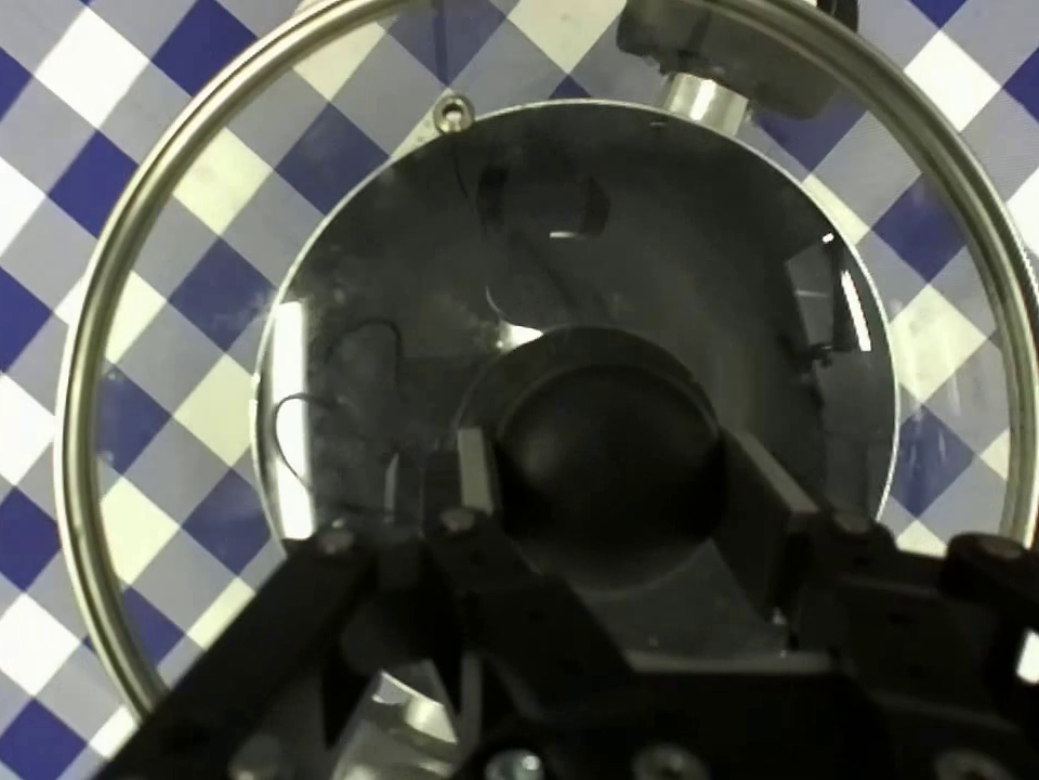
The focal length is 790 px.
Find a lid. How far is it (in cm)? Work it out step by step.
Pixel: (478, 198)
Edge pixels: (63, 387), (1008, 219)
Size in pixels = sqrt((1008 - 63)^2 + (387 - 219)^2) = 960 px
Physical size: about 23.7 cm
Distance from the camera = focal length * physical size / size in pixels = 790 * 23.7 / 960 = 19.5 cm
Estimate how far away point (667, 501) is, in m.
0.15
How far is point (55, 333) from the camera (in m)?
0.42
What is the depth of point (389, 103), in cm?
39.3
